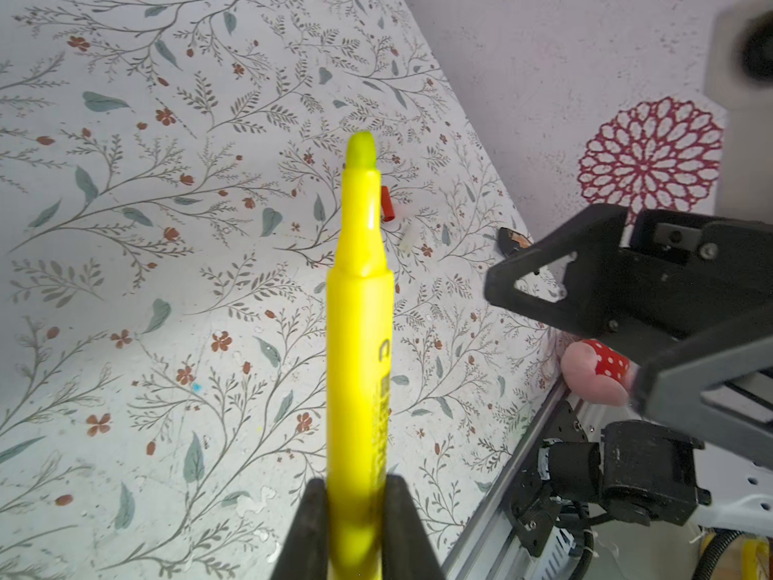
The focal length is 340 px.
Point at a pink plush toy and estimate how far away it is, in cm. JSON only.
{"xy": [598, 373], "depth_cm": 48.8}
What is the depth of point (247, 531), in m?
0.257
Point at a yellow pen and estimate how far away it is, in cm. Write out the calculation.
Position in the image: (358, 279)
Opposite edges: (326, 370), (390, 370)
Apparent size = 390 - 326 = 64 px
True size ≈ 1.4 cm
Depth = focal length * true size / apparent size = 340 * 1.4 / 64 = 7.4 cm
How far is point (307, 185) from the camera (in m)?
0.379
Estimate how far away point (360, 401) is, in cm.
7.6
